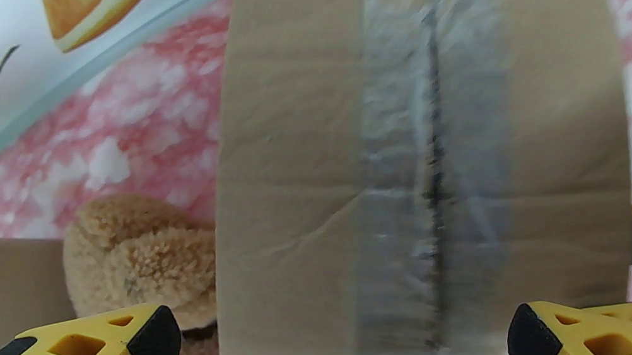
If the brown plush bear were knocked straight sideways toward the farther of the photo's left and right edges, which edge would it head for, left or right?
right
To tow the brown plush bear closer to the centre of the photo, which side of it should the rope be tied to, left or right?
right
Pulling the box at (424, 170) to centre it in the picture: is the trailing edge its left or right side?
right
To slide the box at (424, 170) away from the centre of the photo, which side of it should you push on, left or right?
left
